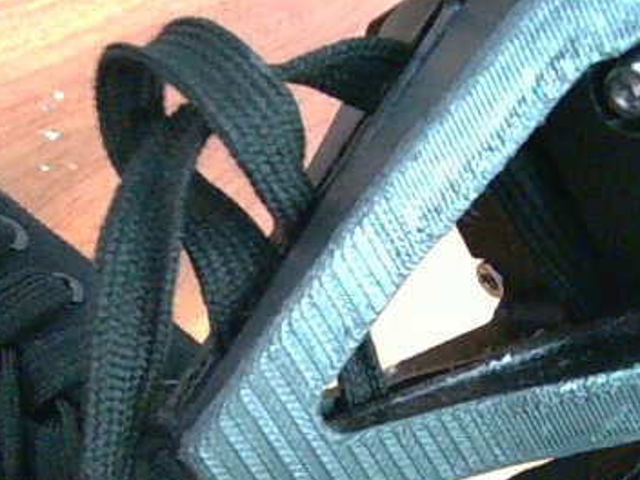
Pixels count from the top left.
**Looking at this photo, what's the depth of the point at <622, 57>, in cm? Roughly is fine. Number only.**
8

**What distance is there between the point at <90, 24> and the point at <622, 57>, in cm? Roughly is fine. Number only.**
20

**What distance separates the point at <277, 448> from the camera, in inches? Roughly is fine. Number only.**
3

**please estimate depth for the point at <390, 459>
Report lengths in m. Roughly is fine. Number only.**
0.08

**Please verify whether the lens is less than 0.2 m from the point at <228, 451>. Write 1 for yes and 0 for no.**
1

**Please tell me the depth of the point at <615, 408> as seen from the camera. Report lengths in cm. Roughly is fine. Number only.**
8

